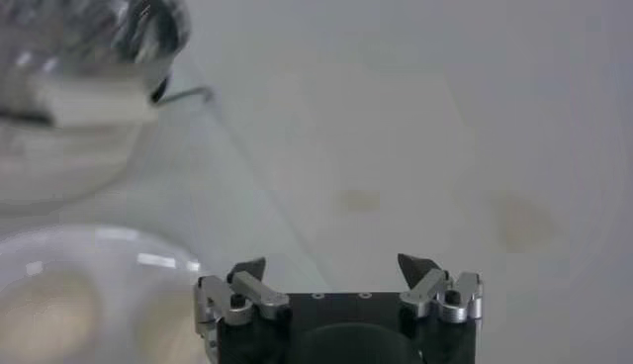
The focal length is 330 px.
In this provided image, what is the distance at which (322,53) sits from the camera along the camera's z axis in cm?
51.3

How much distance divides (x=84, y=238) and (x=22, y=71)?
0.687 ft

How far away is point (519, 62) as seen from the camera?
376 millimetres

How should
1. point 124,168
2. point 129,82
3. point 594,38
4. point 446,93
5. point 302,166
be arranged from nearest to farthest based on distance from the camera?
point 129,82, point 594,38, point 446,93, point 124,168, point 302,166

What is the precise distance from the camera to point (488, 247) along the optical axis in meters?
0.437

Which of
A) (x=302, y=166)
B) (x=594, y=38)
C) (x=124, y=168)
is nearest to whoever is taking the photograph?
(x=594, y=38)

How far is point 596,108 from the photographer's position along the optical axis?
13.66 inches

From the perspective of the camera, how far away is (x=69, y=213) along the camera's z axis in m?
0.396

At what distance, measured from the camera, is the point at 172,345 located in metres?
0.370

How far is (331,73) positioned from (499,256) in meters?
0.359

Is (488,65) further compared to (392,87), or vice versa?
(392,87)

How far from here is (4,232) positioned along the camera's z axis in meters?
0.344

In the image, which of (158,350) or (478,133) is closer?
(158,350)

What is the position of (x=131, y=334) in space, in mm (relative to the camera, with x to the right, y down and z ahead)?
(-205, 160, 352)

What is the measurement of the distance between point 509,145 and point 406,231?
184 millimetres

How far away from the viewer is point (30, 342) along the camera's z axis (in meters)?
0.299

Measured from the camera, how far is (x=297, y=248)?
1.984 feet

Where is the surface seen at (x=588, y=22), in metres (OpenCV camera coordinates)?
(0.281, -0.173, 0.336)

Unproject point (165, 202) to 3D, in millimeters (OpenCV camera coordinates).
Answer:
(-232, 21, 491)

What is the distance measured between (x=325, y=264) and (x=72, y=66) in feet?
1.521

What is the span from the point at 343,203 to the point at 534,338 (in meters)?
0.324

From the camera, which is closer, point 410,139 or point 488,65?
point 488,65

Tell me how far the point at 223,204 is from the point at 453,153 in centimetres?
37.4
